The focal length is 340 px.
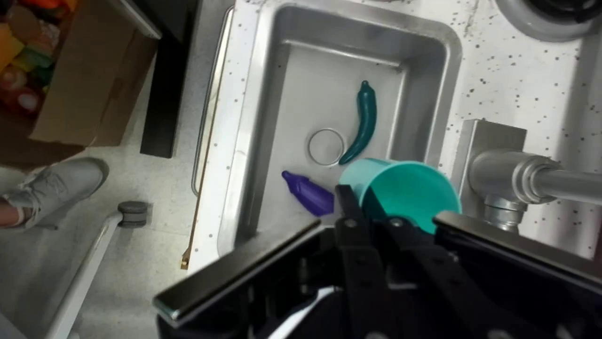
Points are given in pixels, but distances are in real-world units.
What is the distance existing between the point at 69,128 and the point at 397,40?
586 mm

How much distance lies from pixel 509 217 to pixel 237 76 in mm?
244

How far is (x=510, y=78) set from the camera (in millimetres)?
315

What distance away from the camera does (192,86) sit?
32.48 inches

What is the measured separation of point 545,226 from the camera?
1.080ft

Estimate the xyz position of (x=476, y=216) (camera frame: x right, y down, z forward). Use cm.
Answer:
(15.6, 4.2, 30.5)

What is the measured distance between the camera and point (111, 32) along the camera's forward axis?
0.62m

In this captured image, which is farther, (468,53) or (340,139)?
(340,139)

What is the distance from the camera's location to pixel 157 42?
2.622 feet

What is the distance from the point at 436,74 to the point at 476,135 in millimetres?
65

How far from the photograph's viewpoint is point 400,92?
360 mm

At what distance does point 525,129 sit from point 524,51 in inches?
2.88

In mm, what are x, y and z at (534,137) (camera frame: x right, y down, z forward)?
(217, -29, 319)

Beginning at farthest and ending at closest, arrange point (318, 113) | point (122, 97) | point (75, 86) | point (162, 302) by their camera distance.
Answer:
point (122, 97) > point (75, 86) > point (318, 113) > point (162, 302)

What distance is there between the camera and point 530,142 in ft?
1.04

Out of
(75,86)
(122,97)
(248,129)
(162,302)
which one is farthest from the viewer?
(122,97)

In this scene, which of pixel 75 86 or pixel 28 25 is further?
pixel 28 25

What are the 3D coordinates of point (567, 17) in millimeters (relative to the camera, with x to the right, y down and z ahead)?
(237, -135, 306)

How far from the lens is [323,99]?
0.36 meters

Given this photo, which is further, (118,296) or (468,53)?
(118,296)

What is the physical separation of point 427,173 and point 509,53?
0.21m

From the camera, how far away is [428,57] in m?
0.32

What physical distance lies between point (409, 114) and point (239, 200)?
187 millimetres
